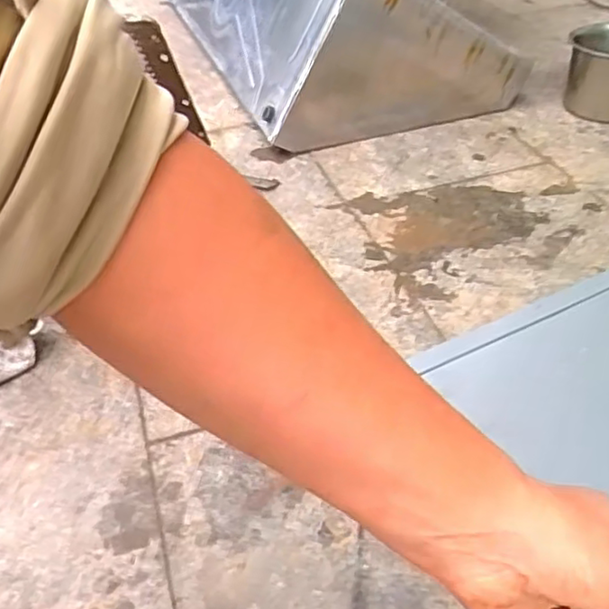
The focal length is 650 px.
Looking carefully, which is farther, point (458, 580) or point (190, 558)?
point (190, 558)

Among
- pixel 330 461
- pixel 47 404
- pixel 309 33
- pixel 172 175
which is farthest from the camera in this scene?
pixel 309 33

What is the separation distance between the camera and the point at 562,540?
9.50 inches

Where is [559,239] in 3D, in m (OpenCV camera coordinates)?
(0.311, -0.080, 0.785)

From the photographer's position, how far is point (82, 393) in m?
0.62

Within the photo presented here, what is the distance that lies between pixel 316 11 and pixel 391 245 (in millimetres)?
379

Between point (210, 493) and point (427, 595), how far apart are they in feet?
0.61

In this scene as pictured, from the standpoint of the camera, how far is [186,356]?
222mm

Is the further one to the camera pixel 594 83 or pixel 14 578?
pixel 594 83

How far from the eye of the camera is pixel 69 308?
224 mm

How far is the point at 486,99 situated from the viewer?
3.548 ft

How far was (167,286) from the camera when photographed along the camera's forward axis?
21.2 cm

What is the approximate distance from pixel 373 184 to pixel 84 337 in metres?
0.71

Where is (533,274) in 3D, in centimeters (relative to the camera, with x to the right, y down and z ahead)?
(26.2, -3.4, 73.4)

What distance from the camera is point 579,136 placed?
1.01 metres

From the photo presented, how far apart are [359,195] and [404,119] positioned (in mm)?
208

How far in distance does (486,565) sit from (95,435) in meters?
0.42

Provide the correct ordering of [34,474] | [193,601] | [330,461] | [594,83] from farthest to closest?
[594,83]
[34,474]
[193,601]
[330,461]

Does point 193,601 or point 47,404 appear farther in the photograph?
point 47,404

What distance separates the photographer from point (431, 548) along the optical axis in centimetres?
24.7

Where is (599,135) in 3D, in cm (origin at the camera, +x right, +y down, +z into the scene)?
(46.3, -26.5, 101.0)

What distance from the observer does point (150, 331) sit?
21.9 cm

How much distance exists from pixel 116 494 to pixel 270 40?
0.79m
